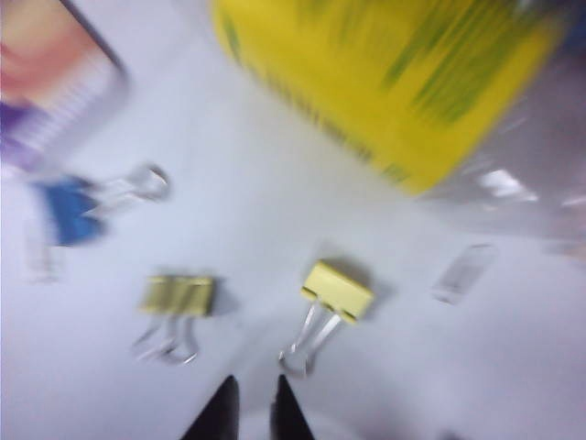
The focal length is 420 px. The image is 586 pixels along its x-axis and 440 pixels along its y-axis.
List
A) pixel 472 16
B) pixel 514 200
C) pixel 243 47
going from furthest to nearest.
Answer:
pixel 514 200 → pixel 243 47 → pixel 472 16

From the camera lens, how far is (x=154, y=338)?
17.8 cm

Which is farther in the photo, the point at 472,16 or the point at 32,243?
the point at 32,243

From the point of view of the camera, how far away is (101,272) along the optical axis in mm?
178

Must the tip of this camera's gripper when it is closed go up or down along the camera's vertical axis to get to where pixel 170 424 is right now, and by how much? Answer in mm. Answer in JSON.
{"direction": "down", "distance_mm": 51}

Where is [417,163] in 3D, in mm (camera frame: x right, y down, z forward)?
(35, -16, 121)

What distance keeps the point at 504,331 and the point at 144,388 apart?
6.00 inches

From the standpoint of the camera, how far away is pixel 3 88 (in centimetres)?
17.2

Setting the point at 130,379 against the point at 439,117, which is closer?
the point at 439,117

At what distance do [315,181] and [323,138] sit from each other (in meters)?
0.017

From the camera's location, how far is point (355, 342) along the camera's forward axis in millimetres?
174

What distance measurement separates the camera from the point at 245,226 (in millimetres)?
174

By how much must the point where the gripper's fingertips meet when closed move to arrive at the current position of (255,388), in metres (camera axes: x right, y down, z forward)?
(-0.009, 0.034, 0.080)

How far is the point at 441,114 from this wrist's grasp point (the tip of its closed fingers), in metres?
0.082

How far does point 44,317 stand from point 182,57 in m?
0.125

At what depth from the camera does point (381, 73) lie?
11.2cm

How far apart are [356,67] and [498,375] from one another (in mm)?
137

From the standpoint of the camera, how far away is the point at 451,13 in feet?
0.353

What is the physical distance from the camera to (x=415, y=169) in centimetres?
12.4

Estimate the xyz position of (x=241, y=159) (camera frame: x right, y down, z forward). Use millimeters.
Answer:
(-24, -24, 173)

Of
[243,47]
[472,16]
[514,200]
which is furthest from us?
[514,200]

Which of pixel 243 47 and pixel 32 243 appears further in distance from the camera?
pixel 32 243

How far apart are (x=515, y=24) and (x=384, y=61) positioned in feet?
0.113

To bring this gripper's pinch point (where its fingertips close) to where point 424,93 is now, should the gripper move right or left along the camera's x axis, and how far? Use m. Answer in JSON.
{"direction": "right", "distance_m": 0.042}

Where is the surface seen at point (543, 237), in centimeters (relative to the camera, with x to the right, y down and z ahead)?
(9.8, 0.8, 16.8)

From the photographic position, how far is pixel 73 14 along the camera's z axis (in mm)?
171

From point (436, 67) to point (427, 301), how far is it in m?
0.098
